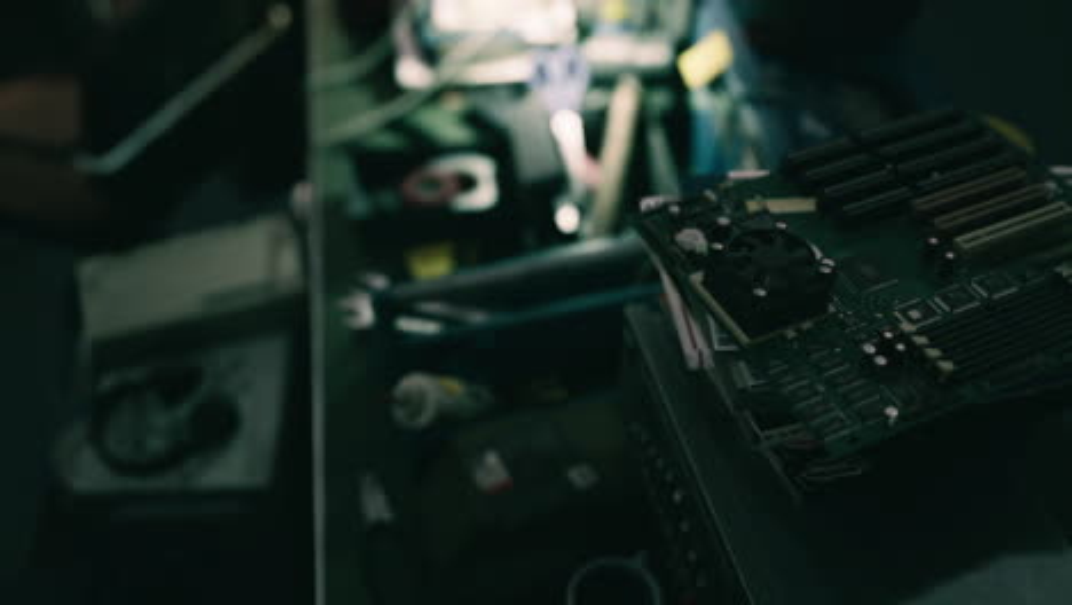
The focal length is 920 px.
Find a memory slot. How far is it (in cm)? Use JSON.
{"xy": [995, 308], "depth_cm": 58.0}
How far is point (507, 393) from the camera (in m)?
0.865
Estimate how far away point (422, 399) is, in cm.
79.5
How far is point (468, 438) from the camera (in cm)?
78.2
